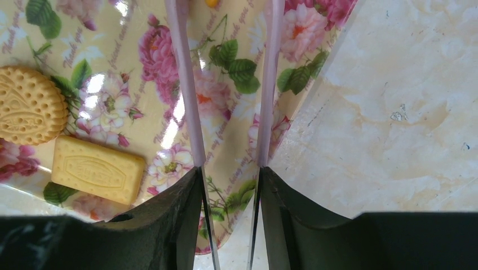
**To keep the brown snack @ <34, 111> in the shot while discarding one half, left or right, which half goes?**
right

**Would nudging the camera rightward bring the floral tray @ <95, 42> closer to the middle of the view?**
no

